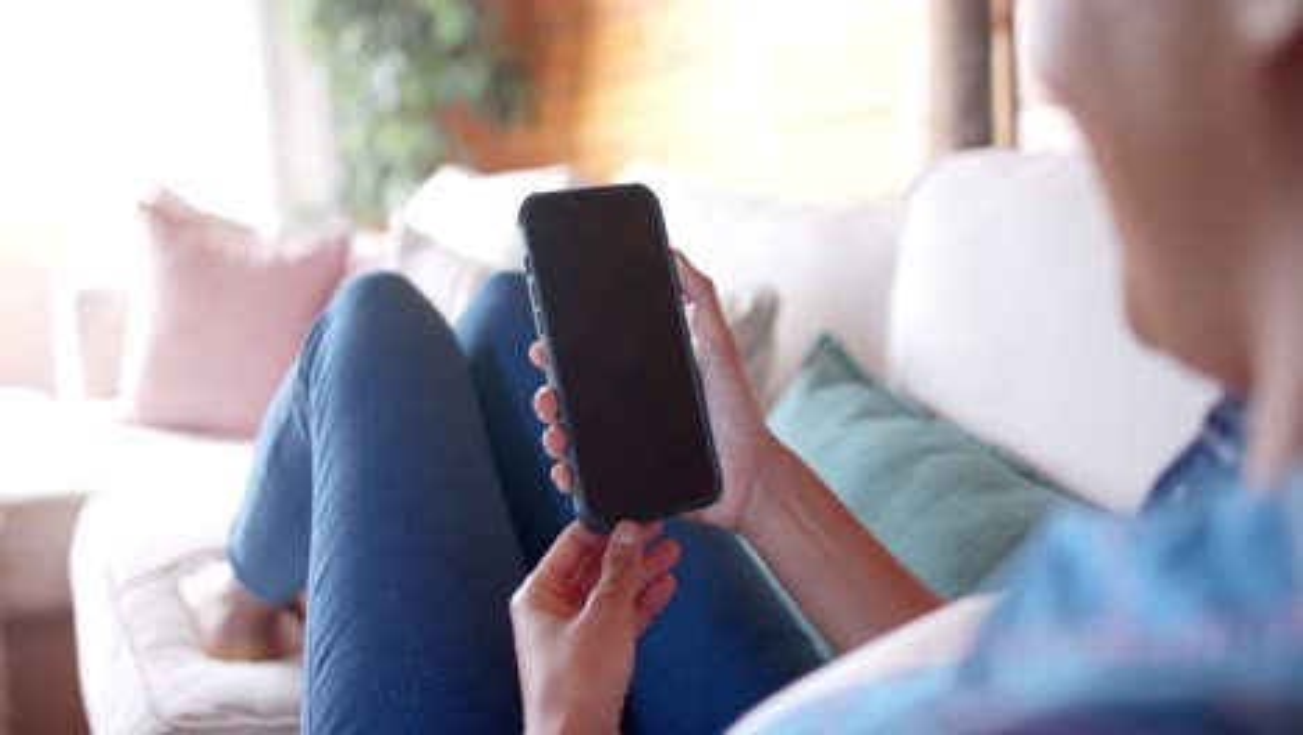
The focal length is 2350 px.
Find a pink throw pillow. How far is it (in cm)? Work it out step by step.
Location: (221, 318)
Edge pixels: (160, 424), (265, 235)
Apparent size = √((265 - 160)² + (424 - 235)²) = 216 px
Actual size ≈ 43.5 cm
Depth = focal length × actual size / apparent size = 2350 × 43.5 / 216 = 473.3 cm
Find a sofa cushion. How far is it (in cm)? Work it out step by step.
Location: (1034, 327)
Edge pixels: (934, 168), (1142, 494)
Apparent size = √((1142 - 934)² + (494 - 168)²) = 387 px
Actual size ≈ 42.3 cm
Depth = focal length × actual size / apparent size = 2350 × 42.3 / 387 = 256.9 cm
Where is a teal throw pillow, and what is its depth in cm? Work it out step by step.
Location: (909, 471)
Edge pixels: (792, 382), (1012, 549)
Apparent size = √((1012 - 792)² + (549 - 382)²) = 276 px
Actual size ≈ 29.3 cm
Depth = focal length × actual size / apparent size = 2350 × 29.3 / 276 = 249.5 cm
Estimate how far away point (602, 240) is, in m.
2.333
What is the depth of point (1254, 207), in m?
1.444
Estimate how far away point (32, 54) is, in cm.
600.4
